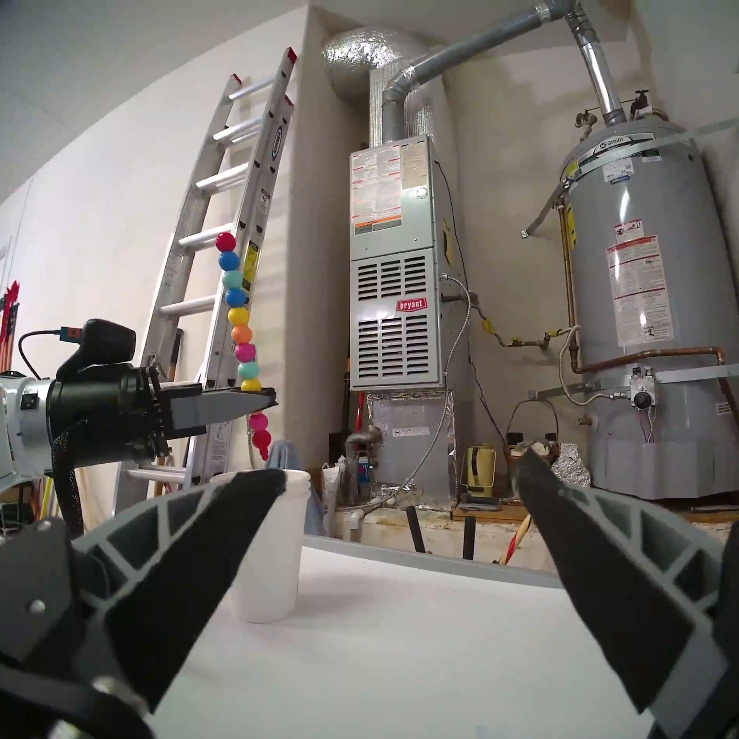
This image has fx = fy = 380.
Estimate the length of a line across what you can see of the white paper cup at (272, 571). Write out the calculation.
Physical size ≈ 13.2 cm
Endpoints: (252, 622), (309, 480)
Size in pixels = √((309 − 252)² + (622 − 480)²) = 153 px
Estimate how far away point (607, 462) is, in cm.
129.7
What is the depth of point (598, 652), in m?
0.242
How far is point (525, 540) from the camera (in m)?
1.151
